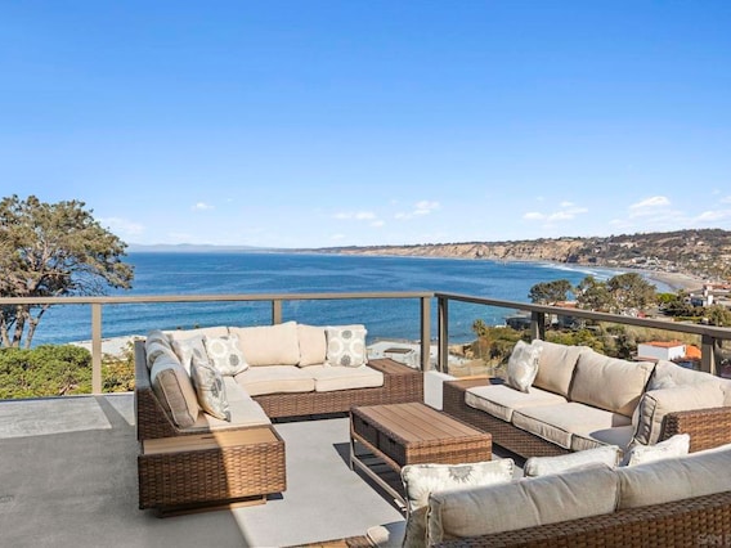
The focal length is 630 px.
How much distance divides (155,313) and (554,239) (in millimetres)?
19821

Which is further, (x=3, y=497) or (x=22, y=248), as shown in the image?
(x=22, y=248)

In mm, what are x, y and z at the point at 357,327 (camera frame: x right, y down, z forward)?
(-81, 522, 6110)

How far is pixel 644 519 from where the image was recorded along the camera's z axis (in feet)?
5.36

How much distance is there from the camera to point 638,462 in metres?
1.95

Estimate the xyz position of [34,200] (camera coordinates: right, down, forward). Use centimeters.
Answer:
(-838, -187, 1606)

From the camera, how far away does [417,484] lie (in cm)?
176

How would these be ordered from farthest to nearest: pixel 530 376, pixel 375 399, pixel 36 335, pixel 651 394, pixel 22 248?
pixel 22 248 → pixel 36 335 → pixel 375 399 → pixel 530 376 → pixel 651 394

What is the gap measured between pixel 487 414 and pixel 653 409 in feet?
4.94

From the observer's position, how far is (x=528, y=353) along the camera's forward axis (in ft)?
15.8

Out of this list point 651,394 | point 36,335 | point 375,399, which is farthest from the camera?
point 36,335

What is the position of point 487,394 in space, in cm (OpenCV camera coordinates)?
(91, 90, 468)

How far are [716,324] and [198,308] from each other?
270 inches

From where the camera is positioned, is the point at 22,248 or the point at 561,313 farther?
the point at 22,248

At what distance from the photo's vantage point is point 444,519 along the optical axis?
154 centimetres

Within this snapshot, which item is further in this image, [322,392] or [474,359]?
[474,359]

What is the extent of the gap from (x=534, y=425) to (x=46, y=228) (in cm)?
1518

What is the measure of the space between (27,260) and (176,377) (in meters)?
13.6

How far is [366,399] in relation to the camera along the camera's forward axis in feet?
18.2

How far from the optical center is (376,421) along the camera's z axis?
12.8 ft

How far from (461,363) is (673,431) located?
152 inches

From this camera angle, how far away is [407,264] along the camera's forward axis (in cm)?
7876

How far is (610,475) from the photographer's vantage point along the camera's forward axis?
171cm
